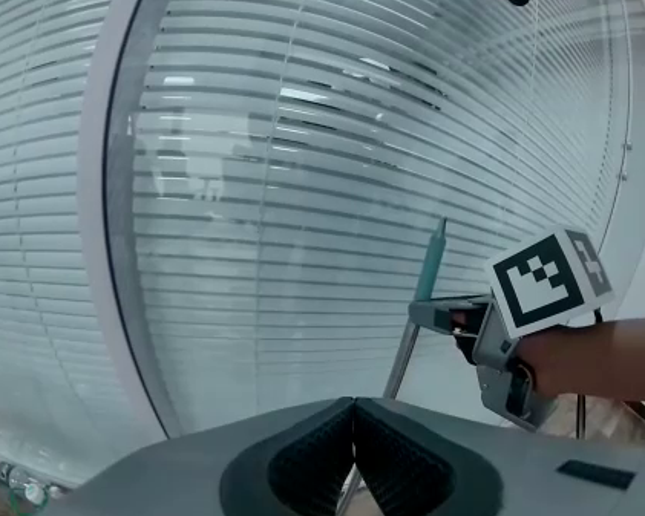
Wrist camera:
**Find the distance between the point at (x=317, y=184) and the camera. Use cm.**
The camera is 26.8 cm from the point at (x=317, y=184).

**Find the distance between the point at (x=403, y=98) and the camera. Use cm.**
The camera is 24.5 cm from the point at (x=403, y=98).

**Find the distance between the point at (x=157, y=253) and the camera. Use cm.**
The camera is 25.1 cm from the point at (x=157, y=253).

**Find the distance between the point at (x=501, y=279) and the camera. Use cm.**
The camera is 13.1 cm from the point at (x=501, y=279).

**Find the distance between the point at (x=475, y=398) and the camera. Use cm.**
The camera is 49.8 cm from the point at (x=475, y=398).

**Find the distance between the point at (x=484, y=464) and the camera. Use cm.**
The camera is 3.8 cm from the point at (x=484, y=464).

